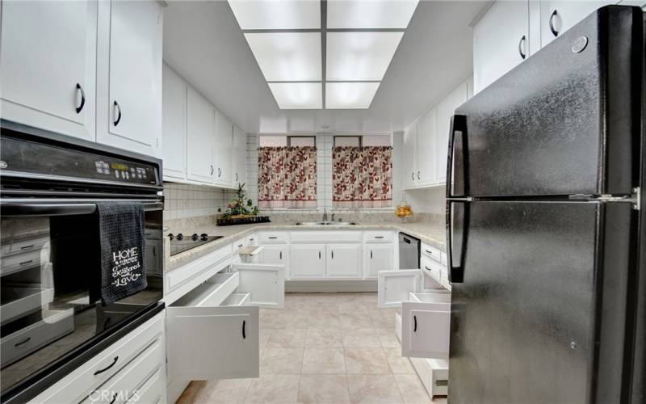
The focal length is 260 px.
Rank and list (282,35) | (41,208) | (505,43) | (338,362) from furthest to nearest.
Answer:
1. (338,362)
2. (282,35)
3. (505,43)
4. (41,208)

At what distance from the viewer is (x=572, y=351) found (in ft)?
1.71

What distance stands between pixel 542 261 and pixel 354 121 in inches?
116

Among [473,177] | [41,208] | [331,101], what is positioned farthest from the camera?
[331,101]

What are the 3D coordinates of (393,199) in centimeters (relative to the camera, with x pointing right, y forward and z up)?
(107, 389, 3)

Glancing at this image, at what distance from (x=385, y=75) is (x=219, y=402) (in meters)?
2.51

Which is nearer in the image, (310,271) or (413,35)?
(413,35)

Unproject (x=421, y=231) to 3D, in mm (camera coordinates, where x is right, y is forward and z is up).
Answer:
(993, 2578, -296)

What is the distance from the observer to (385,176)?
12.8 feet

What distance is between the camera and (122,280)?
0.90 m

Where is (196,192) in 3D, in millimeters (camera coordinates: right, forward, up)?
(-1464, 2975, 108)

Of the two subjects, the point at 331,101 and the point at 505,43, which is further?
the point at 331,101

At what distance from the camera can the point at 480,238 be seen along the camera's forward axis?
824 millimetres

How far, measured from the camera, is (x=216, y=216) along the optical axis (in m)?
3.46

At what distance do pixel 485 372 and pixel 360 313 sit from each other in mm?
2096

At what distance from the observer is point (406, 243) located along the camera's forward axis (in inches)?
109

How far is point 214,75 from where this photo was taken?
79.4 inches

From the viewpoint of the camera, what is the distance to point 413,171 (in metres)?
3.37

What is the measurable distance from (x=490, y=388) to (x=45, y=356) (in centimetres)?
125

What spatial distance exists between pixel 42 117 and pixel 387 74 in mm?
1986

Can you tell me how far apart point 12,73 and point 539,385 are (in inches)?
57.8

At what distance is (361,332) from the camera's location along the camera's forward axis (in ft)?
7.63
